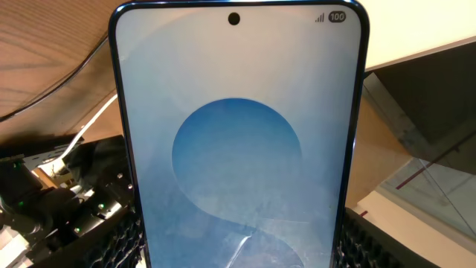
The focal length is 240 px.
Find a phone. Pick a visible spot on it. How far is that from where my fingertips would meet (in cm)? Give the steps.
Where the fingertips would meet: at (237, 219), depth: about 9.5 cm
Phone: at (239, 71), depth: about 7.2 cm
Forward = object depth - fingertip depth = 7.2 - 9.5 = -2.3 cm
Right of the fingertips: about 0.1 cm
Down from the fingertips: about -5.2 cm
Straight-line distance = sqrt(forward^2 + right^2 + down^2) = sqrt((-2.3)^2 + 0.1^2 + (-5.2)^2) = 5.7 cm
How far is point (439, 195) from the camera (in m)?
2.116
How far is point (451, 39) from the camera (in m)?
0.455
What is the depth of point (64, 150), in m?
0.540
